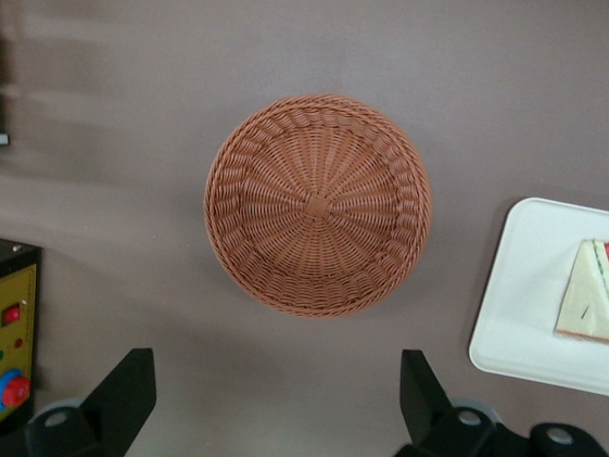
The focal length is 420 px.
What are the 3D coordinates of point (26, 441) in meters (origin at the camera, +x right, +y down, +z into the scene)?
(-0.065, 0.050, 0.100)

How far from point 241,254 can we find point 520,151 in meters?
0.404

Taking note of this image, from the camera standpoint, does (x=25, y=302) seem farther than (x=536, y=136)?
Yes

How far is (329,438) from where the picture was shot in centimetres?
67.8

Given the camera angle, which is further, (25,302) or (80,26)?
(25,302)

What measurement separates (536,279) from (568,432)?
568 millimetres

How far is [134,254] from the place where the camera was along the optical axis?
2.083 feet

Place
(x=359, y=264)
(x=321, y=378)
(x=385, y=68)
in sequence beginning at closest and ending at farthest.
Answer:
(x=385, y=68) → (x=359, y=264) → (x=321, y=378)

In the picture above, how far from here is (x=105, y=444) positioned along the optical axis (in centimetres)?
11.7

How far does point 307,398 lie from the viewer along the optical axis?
2.182 feet

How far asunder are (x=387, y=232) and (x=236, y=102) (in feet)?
0.895

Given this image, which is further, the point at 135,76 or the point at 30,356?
the point at 30,356

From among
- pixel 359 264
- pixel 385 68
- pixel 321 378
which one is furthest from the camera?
pixel 321 378

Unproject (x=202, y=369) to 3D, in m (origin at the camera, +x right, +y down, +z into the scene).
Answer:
(-0.161, 0.222, 0.669)

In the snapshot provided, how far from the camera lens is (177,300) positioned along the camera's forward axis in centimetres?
64.6

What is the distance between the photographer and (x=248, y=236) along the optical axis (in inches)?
23.53

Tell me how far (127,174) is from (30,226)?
176 millimetres

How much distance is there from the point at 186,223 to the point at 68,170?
18.6 centimetres

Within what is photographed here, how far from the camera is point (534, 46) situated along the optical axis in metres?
0.527

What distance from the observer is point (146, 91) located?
1.905ft

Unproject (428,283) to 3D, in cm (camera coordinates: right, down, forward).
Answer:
(17.9, 8.0, 60.8)

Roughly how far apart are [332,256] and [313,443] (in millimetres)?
320

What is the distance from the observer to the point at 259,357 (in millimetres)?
656
